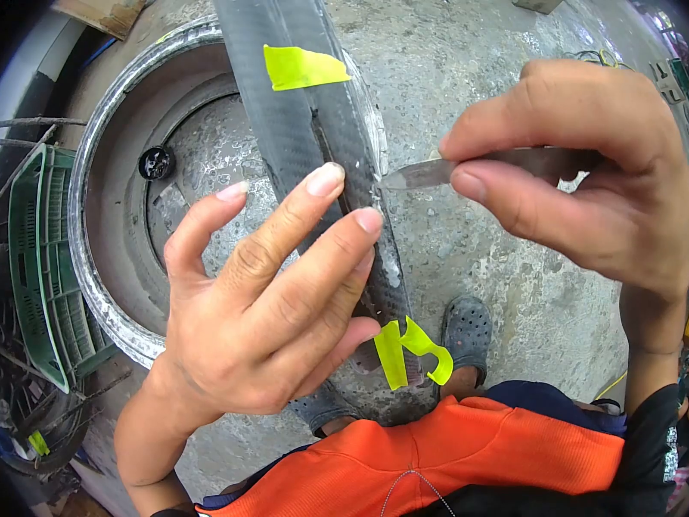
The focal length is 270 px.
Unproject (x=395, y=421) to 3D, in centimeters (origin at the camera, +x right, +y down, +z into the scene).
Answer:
(12.0, 39.1, 54.1)

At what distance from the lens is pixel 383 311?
0.154 metres

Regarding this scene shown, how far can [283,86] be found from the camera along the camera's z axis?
82 millimetres

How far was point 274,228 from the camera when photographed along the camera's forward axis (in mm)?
103

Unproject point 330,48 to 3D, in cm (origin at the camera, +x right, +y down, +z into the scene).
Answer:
(-0.7, -8.2, 7.9)

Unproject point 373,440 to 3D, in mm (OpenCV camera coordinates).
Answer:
(38, 257, 309)

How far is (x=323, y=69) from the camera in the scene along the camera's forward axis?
0.083 meters

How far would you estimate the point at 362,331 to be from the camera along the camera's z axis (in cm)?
14.6

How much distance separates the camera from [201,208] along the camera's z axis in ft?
0.310

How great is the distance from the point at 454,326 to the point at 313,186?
0.459 meters

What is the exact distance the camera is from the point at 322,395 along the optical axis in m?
0.483

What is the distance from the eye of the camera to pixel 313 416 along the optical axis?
466mm

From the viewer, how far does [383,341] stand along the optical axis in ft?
0.561
